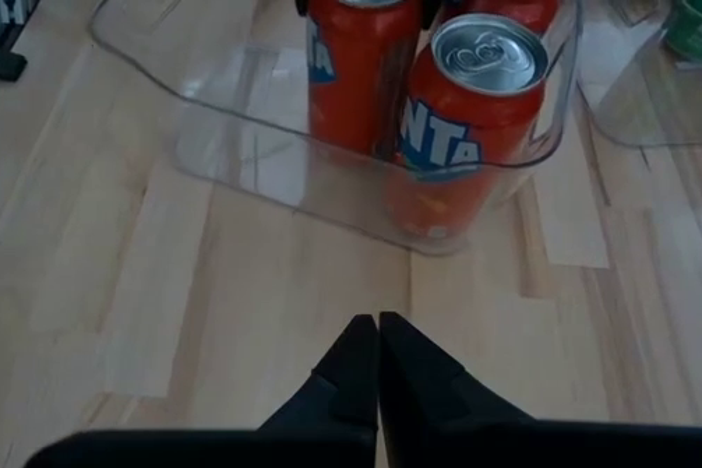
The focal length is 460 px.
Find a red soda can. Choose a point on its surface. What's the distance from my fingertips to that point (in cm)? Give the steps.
Where the fingertips would meet: at (366, 332), depth: about 10.9 cm
Red soda can: at (473, 104), depth: about 20.7 cm
Forward = object depth - fingertip depth = 20.7 - 10.9 = 9.8 cm
Right of the fingertips: about 5.9 cm
Down from the fingertips: about -8.8 cm
Straight-line distance = sqrt(forward^2 + right^2 + down^2) = sqrt(9.8^2 + 5.9^2 + (-8.8)^2) = 14.4 cm
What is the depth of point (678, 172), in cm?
34.3
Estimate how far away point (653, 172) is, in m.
0.342
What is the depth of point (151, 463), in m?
0.035
